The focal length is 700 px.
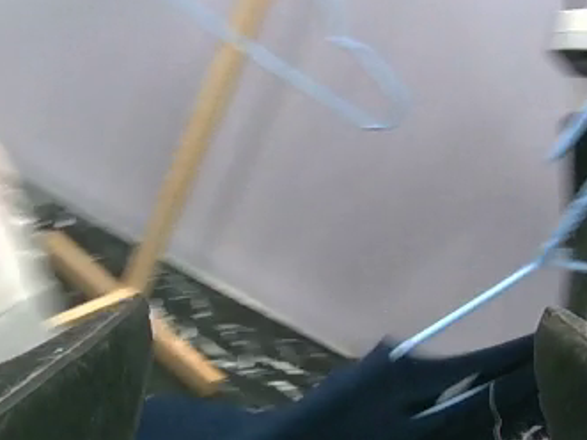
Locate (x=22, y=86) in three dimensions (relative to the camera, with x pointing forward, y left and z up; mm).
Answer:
(967, 364, 180)

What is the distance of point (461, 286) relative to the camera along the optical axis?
877mm

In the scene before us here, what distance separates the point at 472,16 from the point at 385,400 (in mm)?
580

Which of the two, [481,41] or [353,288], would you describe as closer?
[481,41]

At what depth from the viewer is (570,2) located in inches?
28.23

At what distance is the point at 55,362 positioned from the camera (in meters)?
0.109

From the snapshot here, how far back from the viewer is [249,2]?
24.03 inches

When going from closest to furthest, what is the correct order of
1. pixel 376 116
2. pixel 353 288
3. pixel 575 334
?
1. pixel 575 334
2. pixel 376 116
3. pixel 353 288

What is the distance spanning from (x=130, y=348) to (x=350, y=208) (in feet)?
2.451

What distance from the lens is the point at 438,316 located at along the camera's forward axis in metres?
0.902

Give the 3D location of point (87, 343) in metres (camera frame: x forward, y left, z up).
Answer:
(0.119, 0.034, -0.021)

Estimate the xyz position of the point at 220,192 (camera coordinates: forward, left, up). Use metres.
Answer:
(0.922, 0.093, 0.036)

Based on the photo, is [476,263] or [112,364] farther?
[476,263]

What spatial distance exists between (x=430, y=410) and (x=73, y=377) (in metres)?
0.206

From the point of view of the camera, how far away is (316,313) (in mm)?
943

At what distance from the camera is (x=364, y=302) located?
3.027ft

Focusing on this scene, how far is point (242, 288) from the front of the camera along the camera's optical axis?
0.948 metres

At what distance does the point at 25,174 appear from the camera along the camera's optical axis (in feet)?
3.135

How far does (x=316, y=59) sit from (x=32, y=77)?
40.0 cm

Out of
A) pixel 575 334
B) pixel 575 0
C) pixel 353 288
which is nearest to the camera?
pixel 575 334

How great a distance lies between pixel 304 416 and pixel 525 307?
666 millimetres

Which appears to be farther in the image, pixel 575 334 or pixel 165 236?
pixel 165 236

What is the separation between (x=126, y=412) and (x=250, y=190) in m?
0.776
